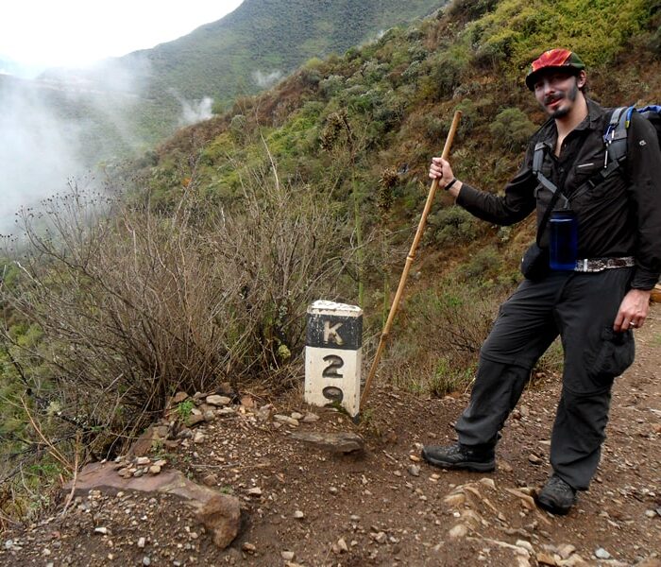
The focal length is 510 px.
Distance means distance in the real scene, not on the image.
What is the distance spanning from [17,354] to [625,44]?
18.4 meters

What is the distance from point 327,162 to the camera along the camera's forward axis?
426 inches

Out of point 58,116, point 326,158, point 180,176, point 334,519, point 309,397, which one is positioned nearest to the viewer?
point 334,519

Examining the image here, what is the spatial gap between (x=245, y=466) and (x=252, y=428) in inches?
13.2

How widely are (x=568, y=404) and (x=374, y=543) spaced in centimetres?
119

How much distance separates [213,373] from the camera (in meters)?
3.60

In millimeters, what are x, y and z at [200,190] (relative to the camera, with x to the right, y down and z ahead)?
(-1392, -997, 5445)

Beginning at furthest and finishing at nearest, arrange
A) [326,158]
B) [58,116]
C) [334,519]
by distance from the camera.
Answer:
[58,116]
[326,158]
[334,519]

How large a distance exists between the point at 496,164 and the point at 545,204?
13.4 m

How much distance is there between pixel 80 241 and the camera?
151 inches

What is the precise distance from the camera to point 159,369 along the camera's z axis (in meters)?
3.51

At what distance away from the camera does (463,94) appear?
18141mm

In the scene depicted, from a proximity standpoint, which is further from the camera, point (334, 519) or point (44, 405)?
point (44, 405)

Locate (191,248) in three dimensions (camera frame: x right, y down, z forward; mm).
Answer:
(-1085, -276, 3957)

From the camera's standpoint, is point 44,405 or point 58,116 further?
point 58,116

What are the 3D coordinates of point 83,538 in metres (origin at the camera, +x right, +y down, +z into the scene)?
(-1.00, 1.03, 2.05)

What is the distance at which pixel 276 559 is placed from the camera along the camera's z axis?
2113 millimetres

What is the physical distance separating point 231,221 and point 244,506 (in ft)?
9.42

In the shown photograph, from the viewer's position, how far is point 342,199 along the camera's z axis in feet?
33.9

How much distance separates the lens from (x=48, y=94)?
7406cm

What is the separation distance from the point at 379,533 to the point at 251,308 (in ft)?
7.09

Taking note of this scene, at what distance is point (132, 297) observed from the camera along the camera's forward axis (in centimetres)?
339

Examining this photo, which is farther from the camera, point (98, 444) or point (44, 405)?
point (44, 405)
